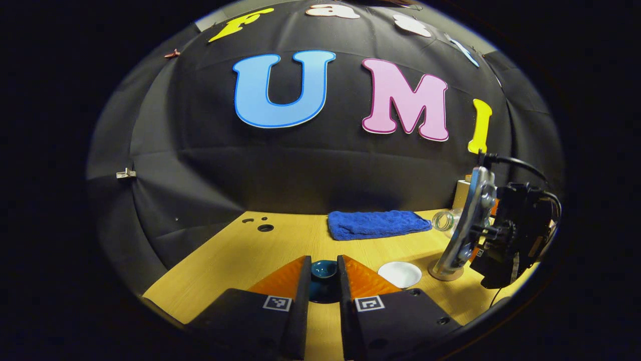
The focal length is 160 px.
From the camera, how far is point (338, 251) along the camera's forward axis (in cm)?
37.9

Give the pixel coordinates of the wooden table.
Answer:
(235, 260)

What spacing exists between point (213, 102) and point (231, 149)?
204mm

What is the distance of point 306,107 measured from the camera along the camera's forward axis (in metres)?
0.421

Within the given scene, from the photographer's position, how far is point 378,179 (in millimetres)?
524

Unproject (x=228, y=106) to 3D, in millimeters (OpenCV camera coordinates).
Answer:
(-293, -284, 391)

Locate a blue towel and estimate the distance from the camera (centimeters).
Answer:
(376, 223), 48.7 centimeters

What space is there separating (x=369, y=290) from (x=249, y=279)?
0.288 m

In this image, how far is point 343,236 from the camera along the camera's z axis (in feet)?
1.455

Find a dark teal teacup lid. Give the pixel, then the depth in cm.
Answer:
(323, 269), 12.3 cm

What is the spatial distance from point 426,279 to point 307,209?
18.79 inches

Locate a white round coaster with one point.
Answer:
(399,274)

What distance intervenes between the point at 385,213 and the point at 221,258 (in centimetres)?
56.1

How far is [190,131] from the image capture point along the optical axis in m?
0.406

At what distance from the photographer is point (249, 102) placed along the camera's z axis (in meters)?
0.382

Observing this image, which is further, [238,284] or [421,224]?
[421,224]

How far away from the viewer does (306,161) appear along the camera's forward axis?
50.5 centimetres

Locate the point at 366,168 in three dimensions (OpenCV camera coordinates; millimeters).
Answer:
(152, -60, 512)

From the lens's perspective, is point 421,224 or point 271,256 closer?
point 271,256

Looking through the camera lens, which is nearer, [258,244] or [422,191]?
[258,244]

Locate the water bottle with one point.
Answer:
(443, 220)

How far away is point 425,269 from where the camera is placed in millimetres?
260
